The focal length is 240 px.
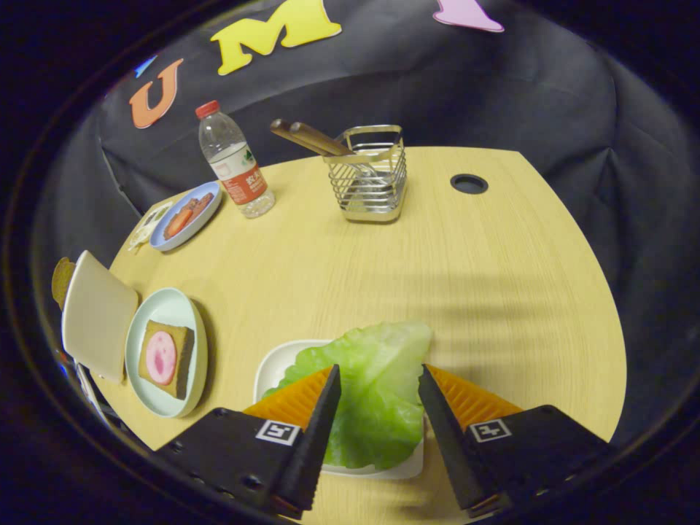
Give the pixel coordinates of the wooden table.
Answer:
[492,276]

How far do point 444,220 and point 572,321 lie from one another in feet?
0.62

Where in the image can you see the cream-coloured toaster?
[95,314]

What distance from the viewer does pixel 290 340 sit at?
0.20m

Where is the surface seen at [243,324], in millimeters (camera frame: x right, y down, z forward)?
(-113, 72, 220)

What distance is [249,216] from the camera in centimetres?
34.7

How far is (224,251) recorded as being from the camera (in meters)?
0.31

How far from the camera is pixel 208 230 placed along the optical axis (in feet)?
1.23

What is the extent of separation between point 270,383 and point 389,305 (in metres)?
0.13

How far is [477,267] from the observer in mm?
199

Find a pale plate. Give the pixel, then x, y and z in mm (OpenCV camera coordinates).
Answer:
[188,310], at (-195, 62, 223)

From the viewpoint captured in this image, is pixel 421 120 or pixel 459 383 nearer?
pixel 459 383

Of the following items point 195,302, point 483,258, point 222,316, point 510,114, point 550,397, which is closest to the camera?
point 550,397

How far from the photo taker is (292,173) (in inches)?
16.88

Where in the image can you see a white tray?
[270, 367]

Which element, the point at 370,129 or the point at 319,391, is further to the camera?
the point at 370,129

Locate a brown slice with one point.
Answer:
(60, 280)

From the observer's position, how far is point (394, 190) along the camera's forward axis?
0.785 feet

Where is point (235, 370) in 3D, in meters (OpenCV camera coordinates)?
(-0.116, 0.118, 0.186)

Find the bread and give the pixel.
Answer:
(165, 358)

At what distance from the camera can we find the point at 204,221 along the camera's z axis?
0.37 metres

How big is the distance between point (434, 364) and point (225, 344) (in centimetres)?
20.4

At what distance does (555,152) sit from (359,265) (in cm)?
61.9
